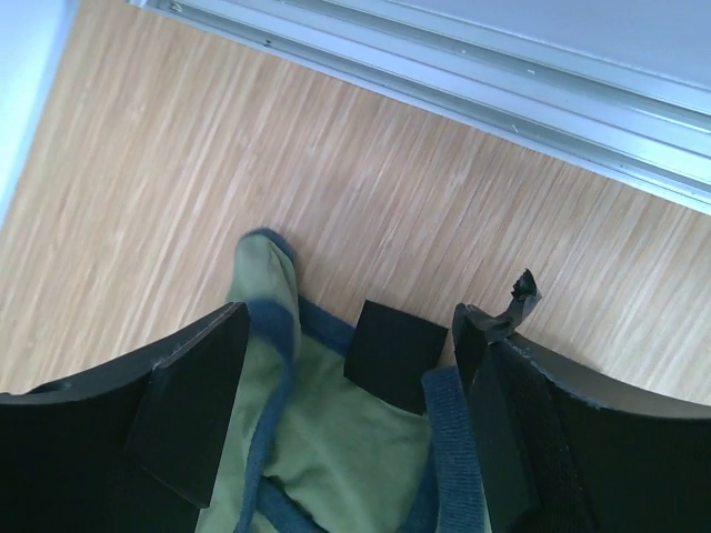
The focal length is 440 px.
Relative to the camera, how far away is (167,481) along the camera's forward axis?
0.299ft

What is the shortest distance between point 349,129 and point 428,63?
4.7cm

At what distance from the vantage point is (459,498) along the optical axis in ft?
0.518

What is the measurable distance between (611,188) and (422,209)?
76mm

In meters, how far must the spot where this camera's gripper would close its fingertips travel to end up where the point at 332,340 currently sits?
0.061

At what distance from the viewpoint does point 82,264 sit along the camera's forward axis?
273mm

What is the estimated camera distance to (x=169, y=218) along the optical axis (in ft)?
0.816

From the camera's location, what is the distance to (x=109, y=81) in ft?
0.891

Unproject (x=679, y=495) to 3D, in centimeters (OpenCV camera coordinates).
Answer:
(4.0, 2.8, 5.3)

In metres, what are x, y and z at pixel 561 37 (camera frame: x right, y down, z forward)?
(0.084, -0.094, 0.177)

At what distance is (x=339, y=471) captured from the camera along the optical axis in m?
0.193

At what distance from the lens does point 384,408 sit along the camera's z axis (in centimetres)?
19.5

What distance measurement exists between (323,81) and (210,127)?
71 mm

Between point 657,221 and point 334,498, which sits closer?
point 657,221

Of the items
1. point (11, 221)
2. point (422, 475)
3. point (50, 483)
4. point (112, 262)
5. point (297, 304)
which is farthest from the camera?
point (11, 221)

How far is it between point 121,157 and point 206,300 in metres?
0.109

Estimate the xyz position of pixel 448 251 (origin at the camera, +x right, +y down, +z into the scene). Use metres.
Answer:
(0.040, -0.006, 0.192)

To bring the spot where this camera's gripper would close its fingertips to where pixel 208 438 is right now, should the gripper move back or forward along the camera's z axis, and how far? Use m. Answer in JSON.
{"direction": "back", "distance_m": 0.035}

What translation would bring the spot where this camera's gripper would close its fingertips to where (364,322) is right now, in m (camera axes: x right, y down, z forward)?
(0.006, 0.008, 0.050)

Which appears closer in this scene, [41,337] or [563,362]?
[563,362]

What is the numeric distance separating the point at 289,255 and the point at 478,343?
0.116 meters

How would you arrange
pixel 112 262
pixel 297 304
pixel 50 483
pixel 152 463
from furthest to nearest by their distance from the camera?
pixel 112 262 → pixel 297 304 → pixel 152 463 → pixel 50 483

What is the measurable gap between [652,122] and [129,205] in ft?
0.883

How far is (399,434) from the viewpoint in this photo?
19.1cm

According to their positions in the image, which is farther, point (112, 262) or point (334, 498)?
point (112, 262)

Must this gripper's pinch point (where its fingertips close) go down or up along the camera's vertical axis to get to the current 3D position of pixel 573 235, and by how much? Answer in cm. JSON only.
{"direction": "up", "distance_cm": 3.0}

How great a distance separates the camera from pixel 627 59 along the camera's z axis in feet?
0.553
